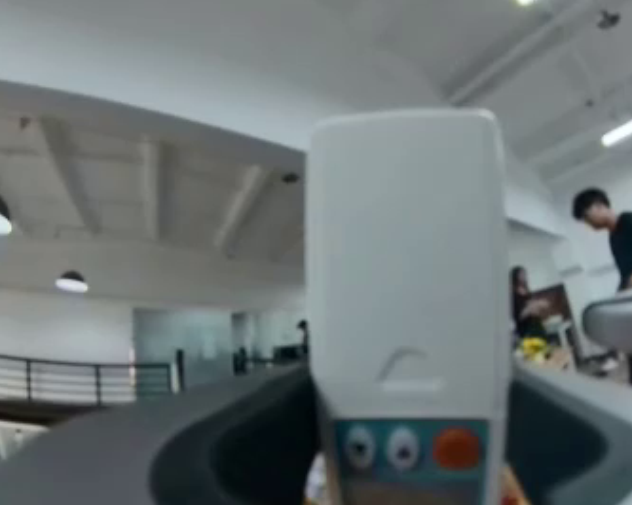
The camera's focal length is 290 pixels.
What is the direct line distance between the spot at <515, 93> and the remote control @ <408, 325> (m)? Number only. 3.693
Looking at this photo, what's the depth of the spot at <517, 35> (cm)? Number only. 179.8
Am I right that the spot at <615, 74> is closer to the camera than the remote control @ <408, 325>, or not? No.
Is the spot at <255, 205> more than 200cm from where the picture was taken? Yes.
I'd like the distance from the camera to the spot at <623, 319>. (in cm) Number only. 9.8
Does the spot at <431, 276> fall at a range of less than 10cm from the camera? Yes.
